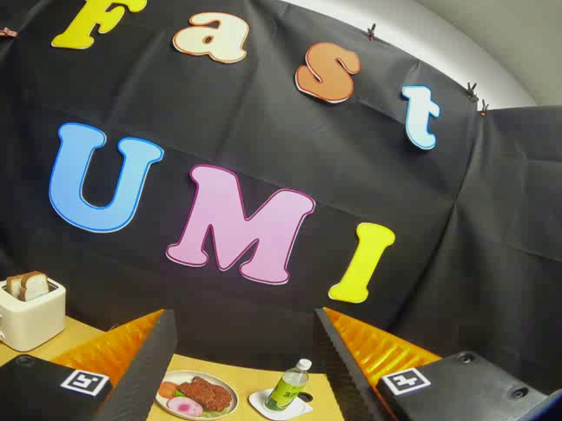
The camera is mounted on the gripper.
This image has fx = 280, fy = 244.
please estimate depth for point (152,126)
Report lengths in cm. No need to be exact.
61

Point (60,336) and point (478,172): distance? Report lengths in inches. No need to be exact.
57

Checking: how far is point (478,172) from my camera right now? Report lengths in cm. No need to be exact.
85

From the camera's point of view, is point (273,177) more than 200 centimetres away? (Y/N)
N

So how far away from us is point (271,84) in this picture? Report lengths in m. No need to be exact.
0.67

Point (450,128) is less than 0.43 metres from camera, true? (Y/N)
N

